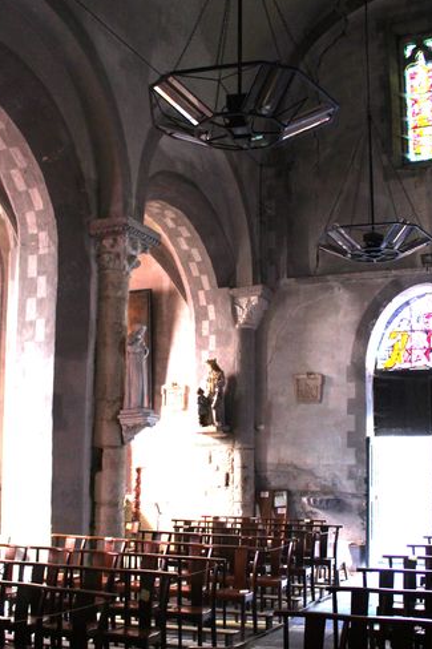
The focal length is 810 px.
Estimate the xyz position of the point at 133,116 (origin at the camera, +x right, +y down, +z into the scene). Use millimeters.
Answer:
(-1169, -2947, 11673)

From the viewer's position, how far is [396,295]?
50.3 feet

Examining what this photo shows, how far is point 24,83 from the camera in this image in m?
10.7

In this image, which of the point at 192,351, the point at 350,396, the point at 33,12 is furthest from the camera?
the point at 192,351

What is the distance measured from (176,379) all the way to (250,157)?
205 inches

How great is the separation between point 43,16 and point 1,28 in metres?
0.53

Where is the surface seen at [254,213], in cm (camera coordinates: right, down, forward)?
(77, -221, 1629)

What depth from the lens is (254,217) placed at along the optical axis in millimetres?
16252

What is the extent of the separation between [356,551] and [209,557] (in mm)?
7708

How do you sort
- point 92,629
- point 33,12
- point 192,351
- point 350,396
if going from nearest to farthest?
1. point 92,629
2. point 33,12
3. point 350,396
4. point 192,351

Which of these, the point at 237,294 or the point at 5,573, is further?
the point at 237,294

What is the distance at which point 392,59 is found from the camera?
16179 mm

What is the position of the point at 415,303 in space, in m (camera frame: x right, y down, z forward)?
(3.84, -0.39, 15.57)

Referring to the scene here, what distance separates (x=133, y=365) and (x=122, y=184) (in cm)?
251

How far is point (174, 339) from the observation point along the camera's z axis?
1855 cm

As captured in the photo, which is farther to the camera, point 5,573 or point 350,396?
point 350,396

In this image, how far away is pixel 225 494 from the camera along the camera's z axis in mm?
15623

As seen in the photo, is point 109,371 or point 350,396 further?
point 350,396

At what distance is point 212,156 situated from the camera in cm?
1509

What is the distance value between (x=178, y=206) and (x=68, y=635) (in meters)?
10.8

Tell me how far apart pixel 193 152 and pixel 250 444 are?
566 cm

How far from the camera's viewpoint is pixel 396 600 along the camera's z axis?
32.0 ft

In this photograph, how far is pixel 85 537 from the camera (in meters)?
8.54
